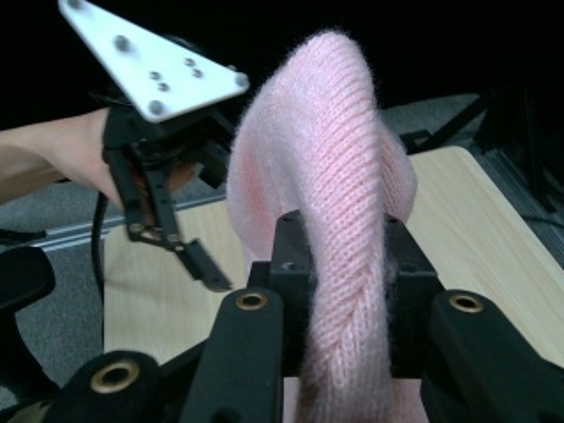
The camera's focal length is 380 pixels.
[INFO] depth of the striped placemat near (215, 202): not in the image
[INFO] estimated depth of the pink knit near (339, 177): 8 cm
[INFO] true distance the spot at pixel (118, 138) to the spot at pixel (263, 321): 20 cm
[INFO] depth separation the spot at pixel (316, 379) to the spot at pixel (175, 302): 43 cm
